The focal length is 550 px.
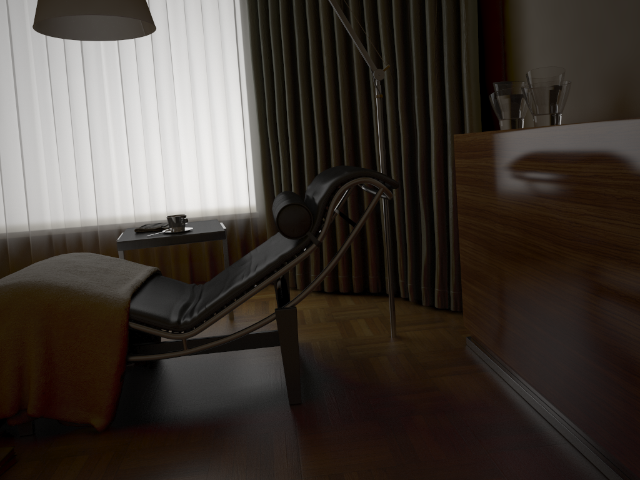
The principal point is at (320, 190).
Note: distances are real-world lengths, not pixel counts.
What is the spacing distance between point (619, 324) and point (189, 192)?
9.47 ft

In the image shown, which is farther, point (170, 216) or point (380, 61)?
point (380, 61)

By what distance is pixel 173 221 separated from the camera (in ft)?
8.87

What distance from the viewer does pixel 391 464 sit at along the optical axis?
5.00 ft

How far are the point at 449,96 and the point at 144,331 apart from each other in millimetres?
1758

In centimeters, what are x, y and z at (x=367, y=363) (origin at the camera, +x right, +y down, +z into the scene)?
(19, 70, 224)

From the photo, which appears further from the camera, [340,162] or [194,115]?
[194,115]

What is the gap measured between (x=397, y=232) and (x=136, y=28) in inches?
65.9

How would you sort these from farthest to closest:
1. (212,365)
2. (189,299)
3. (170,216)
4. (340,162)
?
(340,162)
(170,216)
(212,365)
(189,299)

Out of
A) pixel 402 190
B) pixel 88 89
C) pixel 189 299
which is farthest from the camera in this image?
pixel 88 89

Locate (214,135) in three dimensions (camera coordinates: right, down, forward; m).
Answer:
(-0.70, -0.36, 3.63)

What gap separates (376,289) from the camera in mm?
3215

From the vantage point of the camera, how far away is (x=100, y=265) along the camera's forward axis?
87.0 inches

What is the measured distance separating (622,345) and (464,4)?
6.05 feet

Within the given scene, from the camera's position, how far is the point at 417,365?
218 cm

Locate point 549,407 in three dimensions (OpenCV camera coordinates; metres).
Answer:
(0.71, 0.67, 1.70)

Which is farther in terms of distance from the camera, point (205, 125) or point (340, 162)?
point (205, 125)

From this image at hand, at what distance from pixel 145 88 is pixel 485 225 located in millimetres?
2475

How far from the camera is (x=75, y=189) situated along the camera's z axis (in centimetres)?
360

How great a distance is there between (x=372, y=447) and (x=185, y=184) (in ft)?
8.02

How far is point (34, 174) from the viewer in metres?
3.53

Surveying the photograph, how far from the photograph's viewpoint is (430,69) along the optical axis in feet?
9.07

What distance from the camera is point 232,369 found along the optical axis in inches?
89.5
